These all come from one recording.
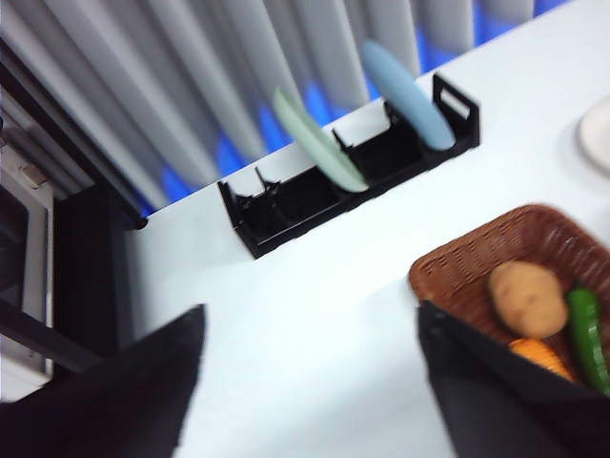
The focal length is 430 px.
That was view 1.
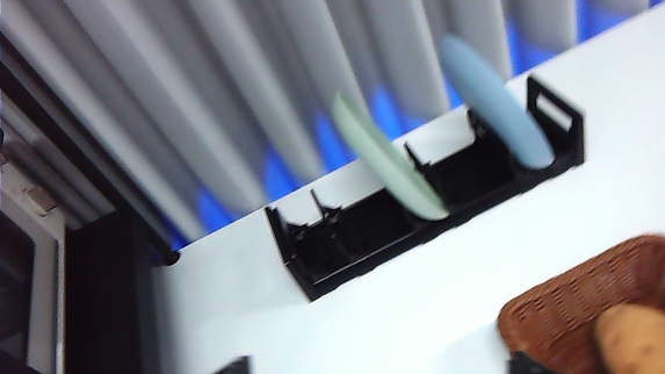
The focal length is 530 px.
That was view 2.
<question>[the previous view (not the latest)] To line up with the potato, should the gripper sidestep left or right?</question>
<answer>Right</answer>
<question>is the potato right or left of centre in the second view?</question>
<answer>Right</answer>
